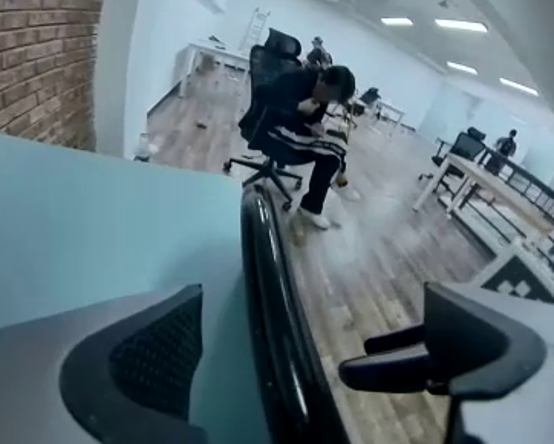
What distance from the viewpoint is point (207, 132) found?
7.633ft

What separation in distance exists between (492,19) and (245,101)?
3.525 m

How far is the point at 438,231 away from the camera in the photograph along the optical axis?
84.37 inches

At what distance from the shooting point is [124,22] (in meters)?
0.820

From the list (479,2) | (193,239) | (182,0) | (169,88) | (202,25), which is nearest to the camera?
(193,239)

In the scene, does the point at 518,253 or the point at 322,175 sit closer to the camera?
the point at 518,253

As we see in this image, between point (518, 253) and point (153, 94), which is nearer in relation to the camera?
point (518, 253)

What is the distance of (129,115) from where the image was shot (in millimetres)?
1236

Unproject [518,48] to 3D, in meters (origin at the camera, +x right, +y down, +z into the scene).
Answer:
(2.436, -1.676, 1.146)

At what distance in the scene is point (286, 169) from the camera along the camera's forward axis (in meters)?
2.213

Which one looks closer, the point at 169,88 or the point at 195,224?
the point at 195,224

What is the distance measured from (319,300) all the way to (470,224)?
8.227 feet

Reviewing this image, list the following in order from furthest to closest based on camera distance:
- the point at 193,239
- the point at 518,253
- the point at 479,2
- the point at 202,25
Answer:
the point at 202,25 → the point at 479,2 → the point at 193,239 → the point at 518,253

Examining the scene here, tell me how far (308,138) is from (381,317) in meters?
1.176

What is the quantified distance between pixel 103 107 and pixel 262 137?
99.4 centimetres

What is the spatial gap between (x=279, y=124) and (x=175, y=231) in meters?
1.236

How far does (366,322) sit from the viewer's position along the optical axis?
3.931ft

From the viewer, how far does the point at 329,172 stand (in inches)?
59.53

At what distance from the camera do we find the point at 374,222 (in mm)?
1954

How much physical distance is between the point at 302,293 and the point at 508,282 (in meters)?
1.184

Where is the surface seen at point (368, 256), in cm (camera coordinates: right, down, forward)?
(64.5, 26.6, 160.2)

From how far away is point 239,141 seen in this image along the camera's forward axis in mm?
2381

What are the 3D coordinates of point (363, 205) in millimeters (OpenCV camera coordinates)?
(826, -138, 2123)
